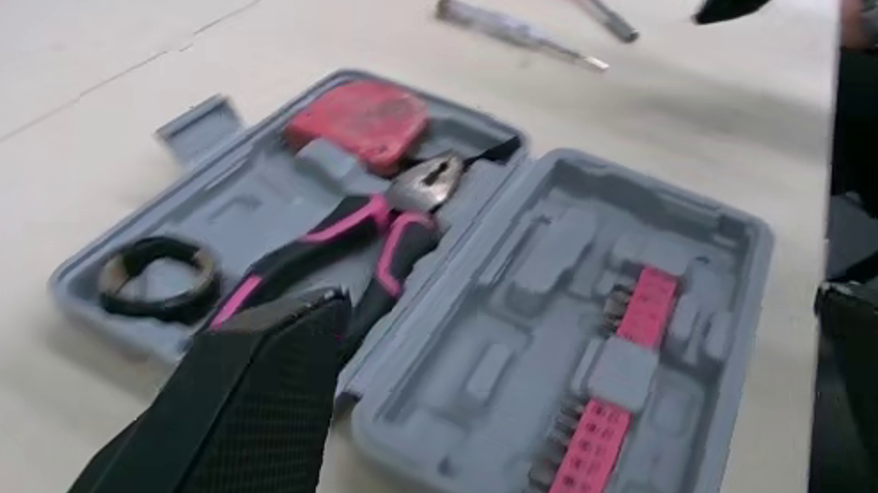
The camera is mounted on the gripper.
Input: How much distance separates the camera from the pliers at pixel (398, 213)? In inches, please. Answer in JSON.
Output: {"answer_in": 12.3}
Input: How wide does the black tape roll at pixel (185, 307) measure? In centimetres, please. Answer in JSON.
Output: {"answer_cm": 4.3}
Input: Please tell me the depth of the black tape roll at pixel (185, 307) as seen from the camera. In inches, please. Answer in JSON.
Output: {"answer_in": 10.1}
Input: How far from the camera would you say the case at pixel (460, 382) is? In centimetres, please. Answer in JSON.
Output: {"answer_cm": 25.5}
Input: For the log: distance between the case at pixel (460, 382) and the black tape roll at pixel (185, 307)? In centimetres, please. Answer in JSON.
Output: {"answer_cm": 10.5}
